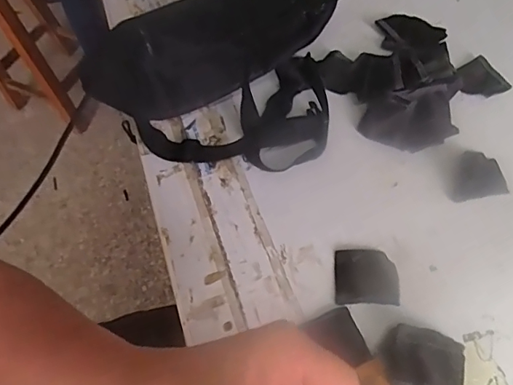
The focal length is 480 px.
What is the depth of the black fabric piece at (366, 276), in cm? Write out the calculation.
Opposite edges: (334, 277), (399, 278)
Real size ≈ 5.7 cm
Size in pixels = √((399 - 334)² + (278 - 277)²) = 65 px
Distance from the camera = focal length · real size / size in pixels = 480 · 5.7 / 65 = 42.1 cm
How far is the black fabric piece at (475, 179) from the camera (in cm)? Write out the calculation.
Opposite edges: (449, 191), (508, 191)
Real size ≈ 5.8 cm
Size in pixels = 508 - 449 = 59 px
Distance from the camera = focal length · real size / size in pixels = 480 · 5.8 / 59 = 47.2 cm
